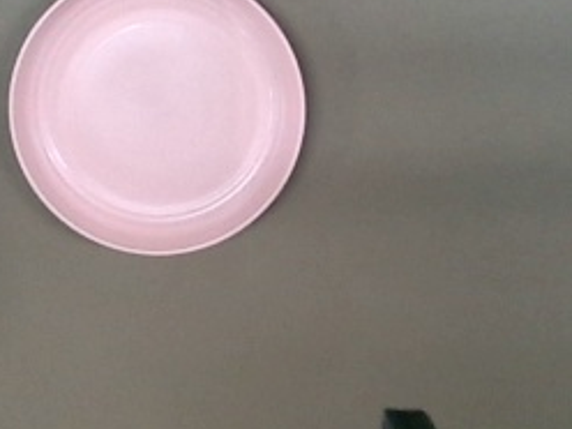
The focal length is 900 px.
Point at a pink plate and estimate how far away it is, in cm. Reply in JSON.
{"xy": [160, 107], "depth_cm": 62.1}
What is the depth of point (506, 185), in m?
0.63
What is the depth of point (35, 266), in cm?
64.8
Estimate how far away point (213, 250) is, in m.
0.64
